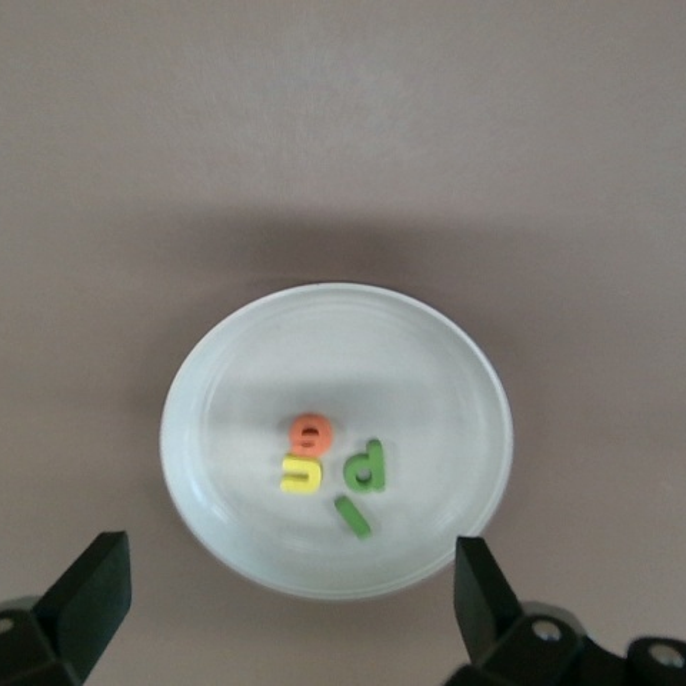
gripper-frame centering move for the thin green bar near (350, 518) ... 23 mm right / 69 mm down
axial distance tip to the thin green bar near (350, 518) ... 174 mm
